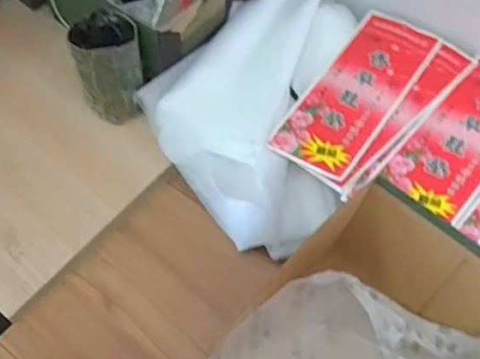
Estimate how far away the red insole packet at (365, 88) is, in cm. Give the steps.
Endpoints: (406, 23), (302, 167)
Real size ≈ 24.8 cm
Size in pixels = √((406 - 302)² + (167 - 23)²) = 178 px
Focal length ≈ 560 px
Distance = focal length · real size / size in pixels = 560 · 24.8 / 178 = 78.0 cm
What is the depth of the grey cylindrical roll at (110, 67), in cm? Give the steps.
Endpoints: (92, 12), (126, 121)
Real size ≈ 15.7 cm
Size in pixels = √((126 - 92)² + (121 - 12)²) = 114 px
Distance = focal length · real size / size in pixels = 560 · 15.7 / 114 = 77.1 cm
